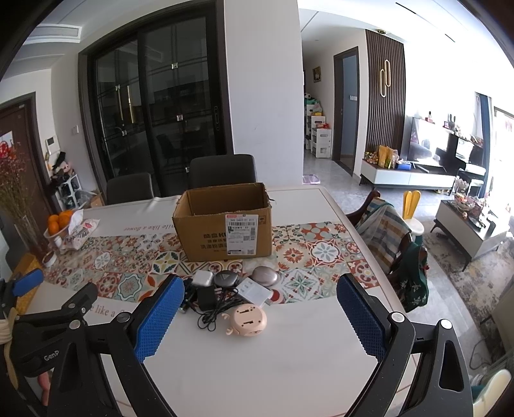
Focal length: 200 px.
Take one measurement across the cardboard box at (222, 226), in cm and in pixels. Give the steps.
Real size: about 20.9 cm
Edges: (219, 186), (225, 259)
Apparent size = sqrt((225 - 219)^2 + (259 - 186)^2) = 73 px
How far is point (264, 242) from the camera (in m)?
0.497
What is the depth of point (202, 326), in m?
0.360
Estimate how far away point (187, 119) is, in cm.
149.0
